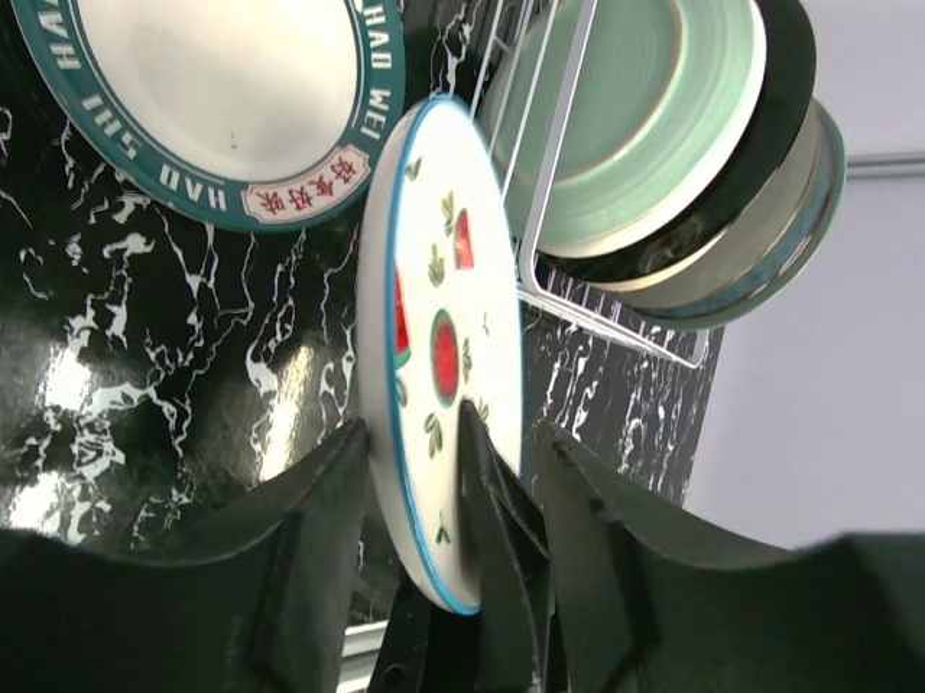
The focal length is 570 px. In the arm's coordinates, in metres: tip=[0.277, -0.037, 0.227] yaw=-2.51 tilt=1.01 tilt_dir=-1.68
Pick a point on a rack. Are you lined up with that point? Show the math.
Rack: pixel (535, 295)
Going straight down, the gripper lands at: (154, 330)
Gap right in the image ≈ 0.198 m
Gap up in the image ≈ 0.015 m
Image right, in the arm's axes = (cos(yaw), sin(yaw)) = (cos(-2.51), sin(-2.51)) = (-0.807, -0.590)
Image up, in the arm's axes = (-sin(yaw), cos(yaw)) = (0.590, -0.807)
Move = gap right * image right + gap up * image up = 0.198 * (-0.807, -0.590) + 0.015 * (0.590, -0.807) = (-0.151, -0.129) m
Goal = tip + move = (0.277, -0.037) + (-0.151, -0.129) = (0.126, -0.166) m
Distance to move = sqrt((-0.151)^2 + (-0.129)^2) = 0.199 m
Lined up (within 0.02 m)? 0.199 >= 0.02, so no
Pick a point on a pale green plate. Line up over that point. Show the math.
Pale green plate: pixel (672, 72)
Going straight down, the gripper lands at: (154, 330)
Gap right in the image ≈ 0.214 m
Gap up in the image ≈ 0.141 m
Image right, in the arm's axes = (cos(yaw), sin(yaw)) = (cos(-2.51), sin(-2.51)) = (-0.807, -0.590)
Image up, in the arm's axes = (-sin(yaw), cos(yaw)) = (0.590, -0.807)
Move = gap right * image right + gap up * image up = 0.214 * (-0.807, -0.590) + 0.141 * (0.590, -0.807) = (-0.090, -0.240) m
Goal = tip + move = (0.277, -0.037) + (-0.090, -0.240) = (0.187, -0.277) m
Distance to move = sqrt((-0.090)^2 + (-0.240)^2) = 0.256 m
Lined up to begin with (within 0.02 m)? 0.256 >= 0.02, so no
